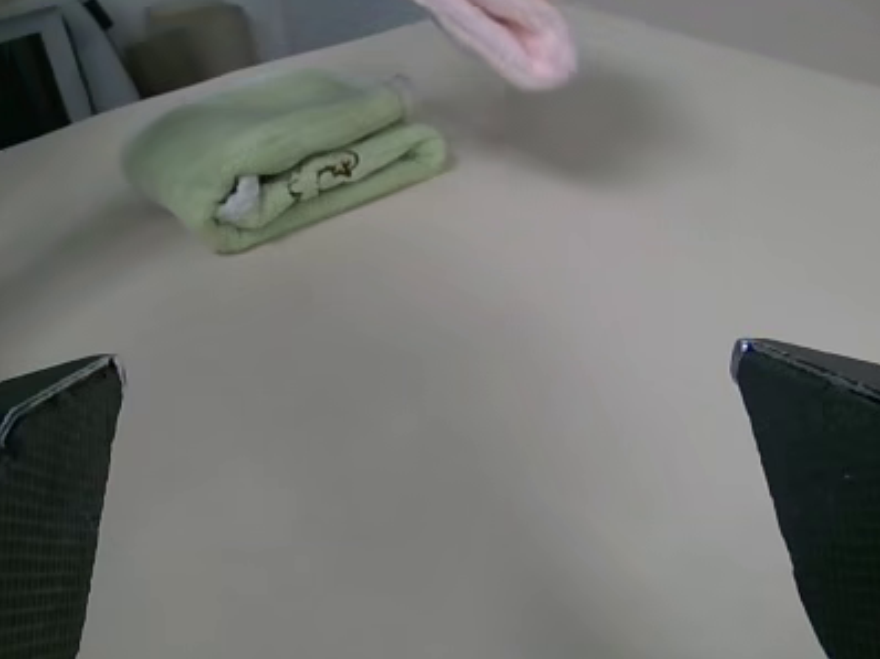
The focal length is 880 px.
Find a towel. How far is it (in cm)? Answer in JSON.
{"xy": [262, 160], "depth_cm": 44.7}
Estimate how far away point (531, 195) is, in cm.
45.4
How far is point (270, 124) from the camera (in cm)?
46.0
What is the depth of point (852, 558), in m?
0.078
